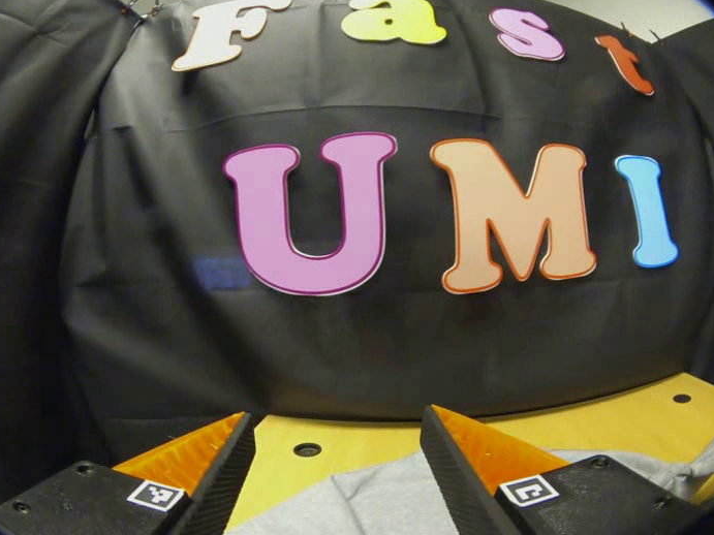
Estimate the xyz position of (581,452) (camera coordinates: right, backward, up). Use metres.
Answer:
(0.398, -0.386, -0.362)

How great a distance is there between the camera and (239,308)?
59.3 cm

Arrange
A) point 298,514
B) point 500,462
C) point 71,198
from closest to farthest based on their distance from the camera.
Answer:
point 500,462
point 298,514
point 71,198

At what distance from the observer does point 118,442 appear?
510 millimetres

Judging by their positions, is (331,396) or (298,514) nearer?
(298,514)

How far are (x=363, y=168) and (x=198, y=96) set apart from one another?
1.416 ft

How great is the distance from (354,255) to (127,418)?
0.642 metres

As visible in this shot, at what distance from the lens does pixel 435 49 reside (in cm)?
55.7

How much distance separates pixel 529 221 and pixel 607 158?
0.967 ft

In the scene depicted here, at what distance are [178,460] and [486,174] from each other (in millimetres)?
618

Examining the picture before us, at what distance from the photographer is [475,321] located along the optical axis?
1.864 feet

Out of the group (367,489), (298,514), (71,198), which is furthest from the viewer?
(71,198)

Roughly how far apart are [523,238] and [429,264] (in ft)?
0.624

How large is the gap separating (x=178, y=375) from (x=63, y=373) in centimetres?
28.0

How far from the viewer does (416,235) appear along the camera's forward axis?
0.565 m

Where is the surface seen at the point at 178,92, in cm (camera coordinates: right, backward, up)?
(-40.5, -58.1, 46.3)

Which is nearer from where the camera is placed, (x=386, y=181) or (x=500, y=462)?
(x=500, y=462)

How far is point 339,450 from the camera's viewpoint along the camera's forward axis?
517 mm

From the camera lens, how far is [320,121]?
0.568 meters

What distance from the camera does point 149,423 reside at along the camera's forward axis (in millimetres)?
541

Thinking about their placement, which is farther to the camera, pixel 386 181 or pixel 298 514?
pixel 386 181

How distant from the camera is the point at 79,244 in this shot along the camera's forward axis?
0.520m

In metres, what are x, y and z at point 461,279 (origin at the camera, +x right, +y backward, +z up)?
(0.185, -0.563, -0.024)
